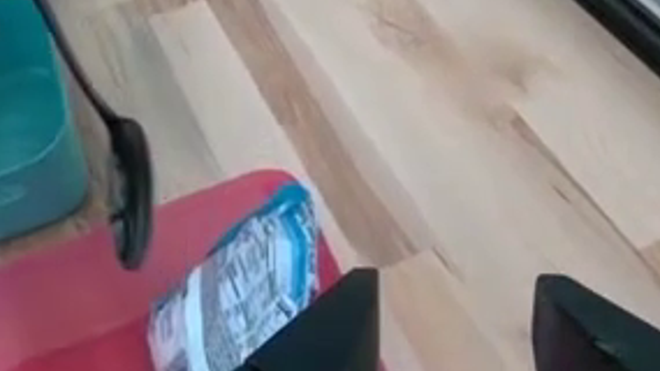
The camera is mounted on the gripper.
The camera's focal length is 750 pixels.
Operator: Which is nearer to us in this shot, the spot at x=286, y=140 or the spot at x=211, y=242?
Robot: The closer one is the spot at x=211, y=242.
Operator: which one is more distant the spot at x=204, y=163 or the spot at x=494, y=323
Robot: The spot at x=204, y=163 sits farther back.
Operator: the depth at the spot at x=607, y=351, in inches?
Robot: The depth is 3.0 inches.
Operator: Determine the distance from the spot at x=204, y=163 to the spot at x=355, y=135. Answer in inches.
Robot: About 3.6 inches apart.
